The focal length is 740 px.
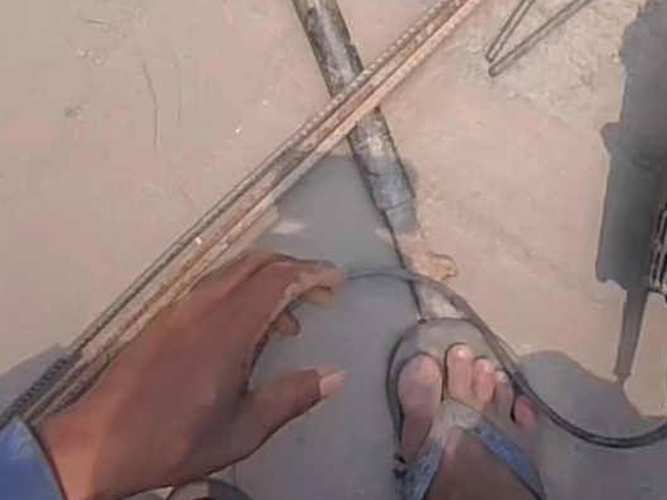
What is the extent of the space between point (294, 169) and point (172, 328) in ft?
0.59

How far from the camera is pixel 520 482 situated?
1.848 ft

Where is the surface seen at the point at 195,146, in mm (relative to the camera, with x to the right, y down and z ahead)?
(-106, -79, 549)

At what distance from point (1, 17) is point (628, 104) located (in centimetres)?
47.2

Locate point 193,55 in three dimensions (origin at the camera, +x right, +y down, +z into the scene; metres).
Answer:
(-0.105, -0.146, 0.534)

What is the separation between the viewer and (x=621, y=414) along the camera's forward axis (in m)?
0.60

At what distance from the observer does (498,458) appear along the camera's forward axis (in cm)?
55.7

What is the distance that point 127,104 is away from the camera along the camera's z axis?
538 millimetres

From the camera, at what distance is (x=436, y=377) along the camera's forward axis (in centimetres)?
55.0

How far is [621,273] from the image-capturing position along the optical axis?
0.59 meters

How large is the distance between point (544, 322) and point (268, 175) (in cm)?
24.0

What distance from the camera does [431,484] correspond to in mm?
547

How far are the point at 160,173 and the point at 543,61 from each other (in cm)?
30.0

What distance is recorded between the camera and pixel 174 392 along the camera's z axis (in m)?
0.36

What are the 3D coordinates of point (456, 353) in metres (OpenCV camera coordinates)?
(0.086, 0.072, 0.560)

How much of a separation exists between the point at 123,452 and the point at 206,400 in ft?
0.14

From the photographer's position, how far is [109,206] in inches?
21.84
